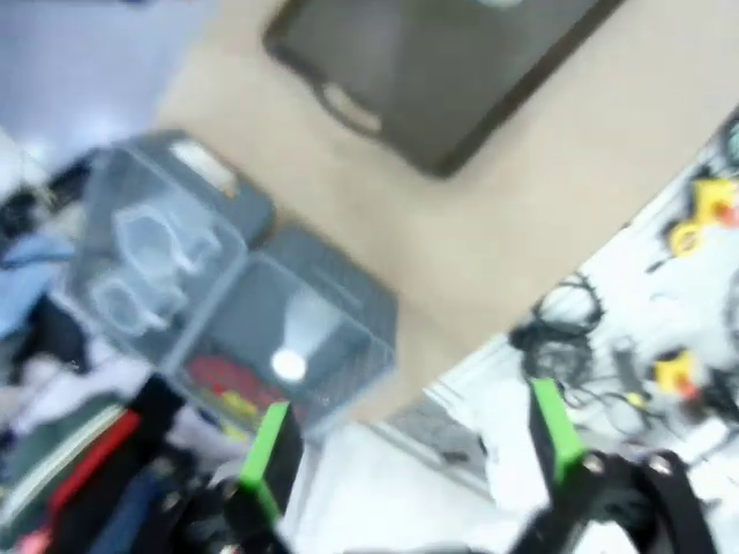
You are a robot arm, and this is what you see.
Distance between the surface at (149, 35) and the surface at (505, 22) please
[centimeters] Just the number.
147.5
Distance between the surface at (253, 528) and the surface at (83, 470) please
[centimeters] Just the number.
140.7
Distance between the surface at (66, 52) and the surface at (39, 411) please
[centimeters] Just the number.
181.6
How much distance separates the camera from the surface at (505, 22) in centimeters? Just the number.
39.2
Estimate how far from the lens the surface at (39, 411) is. [centimeters] Just the number.
167.7
